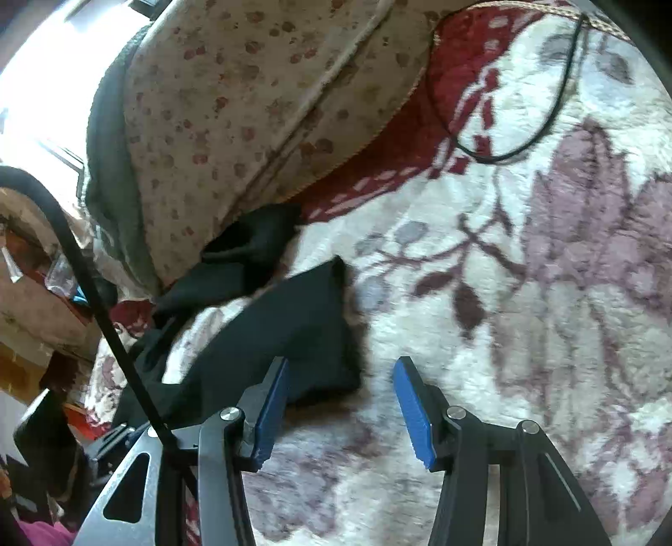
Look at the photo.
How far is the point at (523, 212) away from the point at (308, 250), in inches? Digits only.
7.0
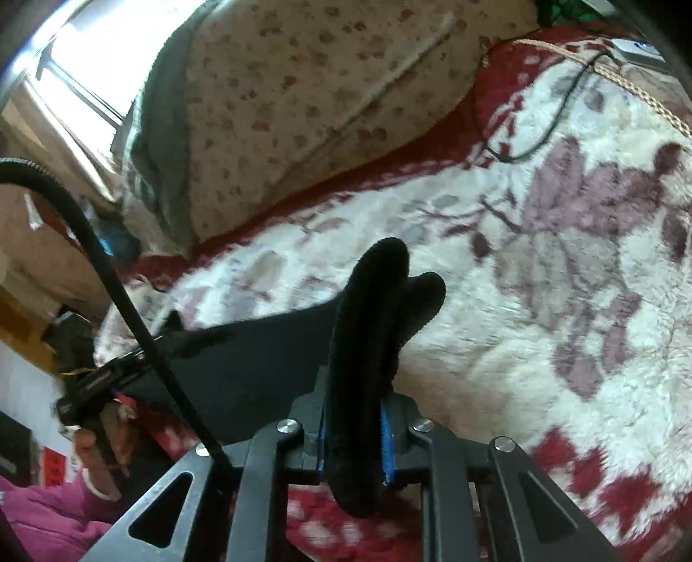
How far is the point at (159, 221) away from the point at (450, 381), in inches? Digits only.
35.6
